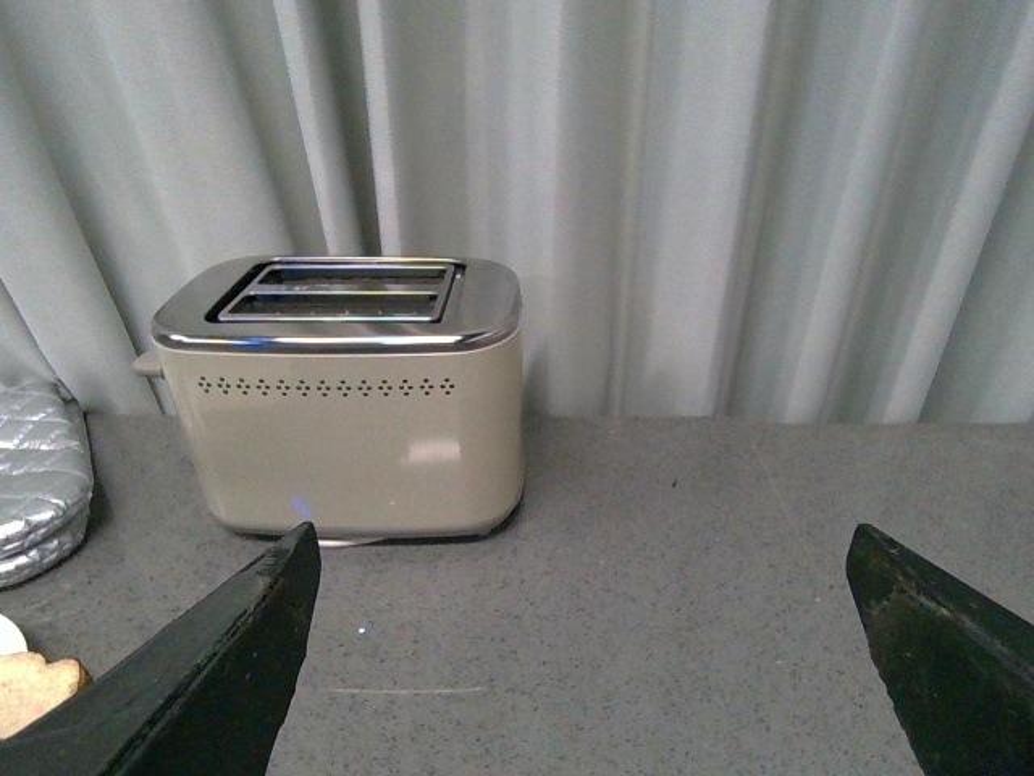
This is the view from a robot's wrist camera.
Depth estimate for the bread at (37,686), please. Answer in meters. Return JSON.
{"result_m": 0.355}

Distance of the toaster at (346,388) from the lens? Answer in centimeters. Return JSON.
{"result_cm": 41.7}

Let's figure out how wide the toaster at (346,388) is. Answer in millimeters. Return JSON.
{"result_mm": 237}

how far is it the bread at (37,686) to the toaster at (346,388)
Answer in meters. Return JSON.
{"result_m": 0.236}

